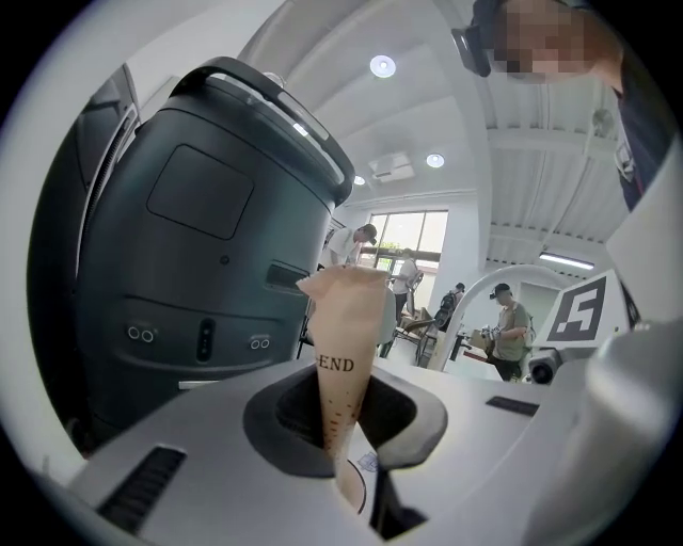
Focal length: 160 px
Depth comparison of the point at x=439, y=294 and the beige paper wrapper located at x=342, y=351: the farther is the point at x=439, y=294.
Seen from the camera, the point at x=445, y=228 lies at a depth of 4.6 metres.
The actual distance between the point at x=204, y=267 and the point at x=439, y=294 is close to 5.1 metres.
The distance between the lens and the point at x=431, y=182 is 4.6 metres.
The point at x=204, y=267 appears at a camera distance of 0.2 metres.
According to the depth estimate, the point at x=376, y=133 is 3.8 metres from the camera.
